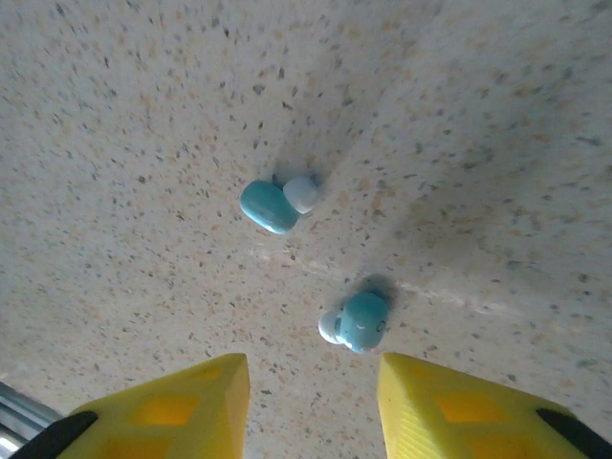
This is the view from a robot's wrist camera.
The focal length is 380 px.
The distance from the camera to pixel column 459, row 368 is 13 centimeters.
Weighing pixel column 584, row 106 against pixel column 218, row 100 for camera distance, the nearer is pixel column 584, row 106.
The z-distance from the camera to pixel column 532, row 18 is 9 centimeters.
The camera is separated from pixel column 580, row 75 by 9 centimeters.
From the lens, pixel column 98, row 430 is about 6 centimeters away.
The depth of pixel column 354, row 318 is 12 centimeters.
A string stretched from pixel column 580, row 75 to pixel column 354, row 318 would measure 9 centimeters.
